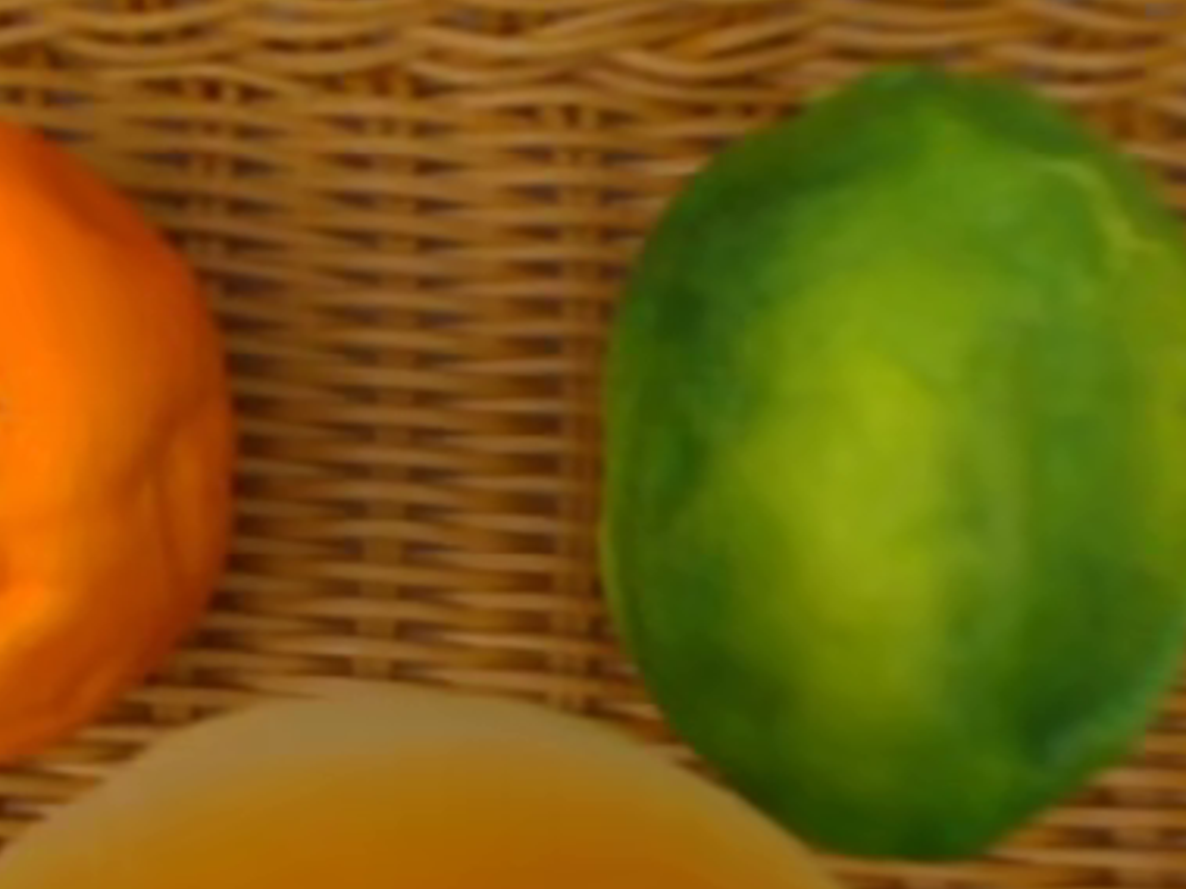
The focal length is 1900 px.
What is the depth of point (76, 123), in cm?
24.3
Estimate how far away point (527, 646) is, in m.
0.243
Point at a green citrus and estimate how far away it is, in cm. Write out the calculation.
Pixel: (915, 458)
Opposite edges: (920, 70), (920, 859)
Apparent size = 859 - 70 = 789 px
Physical size ≈ 8.3 cm
Distance from the camera = focal length × physical size / apparent size = 1900 × 8.3 / 789 = 20.0 cm
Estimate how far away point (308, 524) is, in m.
0.243
